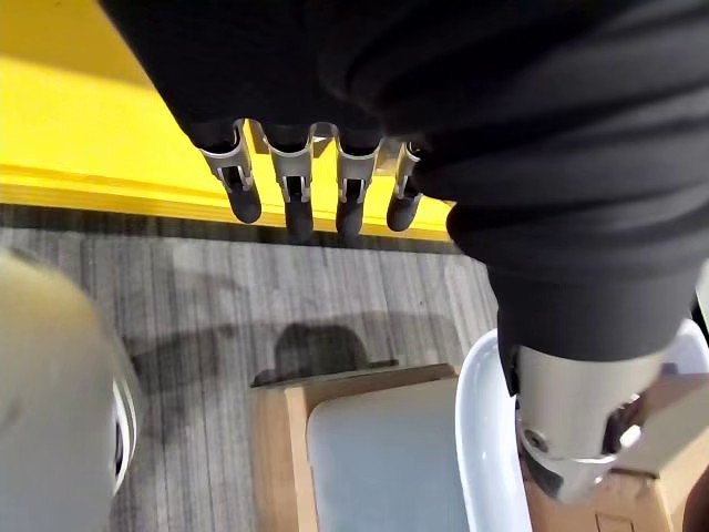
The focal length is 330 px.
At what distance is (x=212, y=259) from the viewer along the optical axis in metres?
0.577

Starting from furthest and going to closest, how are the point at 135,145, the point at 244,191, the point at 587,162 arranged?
the point at 135,145 → the point at 244,191 → the point at 587,162

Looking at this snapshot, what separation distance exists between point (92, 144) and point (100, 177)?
0.108 feet

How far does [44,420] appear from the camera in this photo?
15.4 cm

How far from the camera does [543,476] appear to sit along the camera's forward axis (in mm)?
99

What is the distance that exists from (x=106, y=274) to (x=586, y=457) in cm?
60.0

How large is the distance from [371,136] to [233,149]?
0.167 feet

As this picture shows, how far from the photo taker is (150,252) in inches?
20.98

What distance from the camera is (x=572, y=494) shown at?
0.099 meters

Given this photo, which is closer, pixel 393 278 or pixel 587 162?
pixel 587 162

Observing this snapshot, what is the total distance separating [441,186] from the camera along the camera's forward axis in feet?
0.208

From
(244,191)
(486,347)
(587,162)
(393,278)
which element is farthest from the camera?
(393,278)

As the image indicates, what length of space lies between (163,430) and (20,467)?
0.399 m

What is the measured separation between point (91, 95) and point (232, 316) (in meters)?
0.344

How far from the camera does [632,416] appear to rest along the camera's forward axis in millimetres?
70

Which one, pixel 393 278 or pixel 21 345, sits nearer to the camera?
pixel 21 345

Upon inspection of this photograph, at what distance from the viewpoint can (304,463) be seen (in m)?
0.449

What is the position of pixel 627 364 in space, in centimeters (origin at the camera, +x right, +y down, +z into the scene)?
(4.8, 1.6, 6.1)

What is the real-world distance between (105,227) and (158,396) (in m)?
0.265

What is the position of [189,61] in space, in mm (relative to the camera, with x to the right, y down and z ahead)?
(-37, -46, 72)

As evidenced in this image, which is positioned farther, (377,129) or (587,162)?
(377,129)

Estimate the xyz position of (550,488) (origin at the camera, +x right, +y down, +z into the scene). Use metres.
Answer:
(0.058, 0.066, 0.105)

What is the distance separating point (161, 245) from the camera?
0.543m
